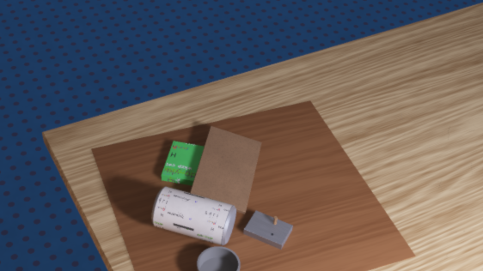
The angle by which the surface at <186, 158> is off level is 0°.
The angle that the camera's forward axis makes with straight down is 46°.
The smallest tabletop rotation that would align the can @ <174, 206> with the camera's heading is 77°.
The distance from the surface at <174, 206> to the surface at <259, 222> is 15cm.
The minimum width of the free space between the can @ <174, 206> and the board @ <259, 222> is 2cm.
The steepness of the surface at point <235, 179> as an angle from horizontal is 12°.
